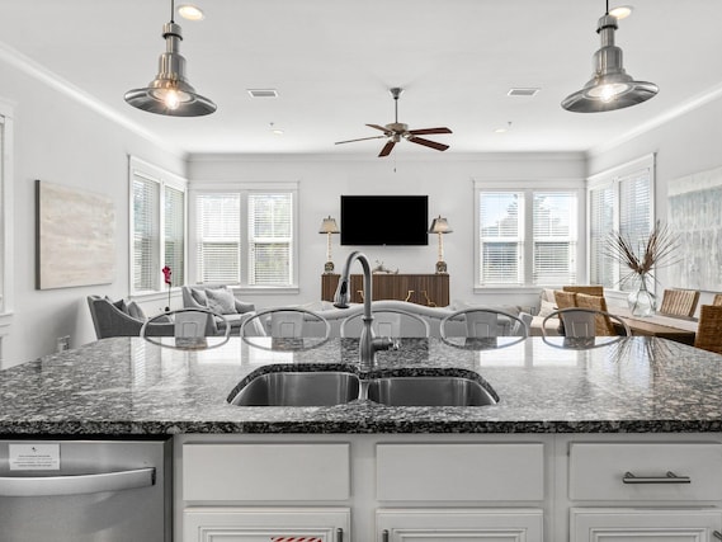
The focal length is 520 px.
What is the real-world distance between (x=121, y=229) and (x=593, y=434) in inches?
228

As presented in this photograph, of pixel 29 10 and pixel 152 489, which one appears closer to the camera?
pixel 152 489

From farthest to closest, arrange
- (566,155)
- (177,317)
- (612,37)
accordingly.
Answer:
1. (566,155)
2. (177,317)
3. (612,37)

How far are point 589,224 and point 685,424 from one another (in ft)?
23.7

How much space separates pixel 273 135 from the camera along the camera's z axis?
661cm

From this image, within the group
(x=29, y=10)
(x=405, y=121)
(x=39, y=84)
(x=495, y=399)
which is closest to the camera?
(x=495, y=399)

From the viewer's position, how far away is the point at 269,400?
65.5 inches

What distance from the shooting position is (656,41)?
371 cm

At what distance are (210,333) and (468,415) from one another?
15.2 feet

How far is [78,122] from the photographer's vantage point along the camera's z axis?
5000 millimetres

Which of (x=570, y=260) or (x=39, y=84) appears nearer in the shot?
(x=39, y=84)

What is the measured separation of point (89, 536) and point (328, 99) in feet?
15.2

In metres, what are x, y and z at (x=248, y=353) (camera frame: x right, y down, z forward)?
(-0.41, 0.30, 1.87)

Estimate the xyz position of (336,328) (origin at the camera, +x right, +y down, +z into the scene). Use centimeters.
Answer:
(-17, 40, 361)

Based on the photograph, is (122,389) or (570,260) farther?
(570,260)

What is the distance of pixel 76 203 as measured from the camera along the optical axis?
4.89m

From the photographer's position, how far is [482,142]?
7.00m

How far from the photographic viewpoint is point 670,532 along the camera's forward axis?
3.52ft

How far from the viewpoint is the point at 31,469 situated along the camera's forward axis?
42.6 inches

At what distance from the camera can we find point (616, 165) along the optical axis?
675 centimetres

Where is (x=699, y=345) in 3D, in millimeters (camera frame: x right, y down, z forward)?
(2177, 481, 3298)

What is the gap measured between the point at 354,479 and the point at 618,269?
6.62m

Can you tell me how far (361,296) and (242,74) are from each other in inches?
135
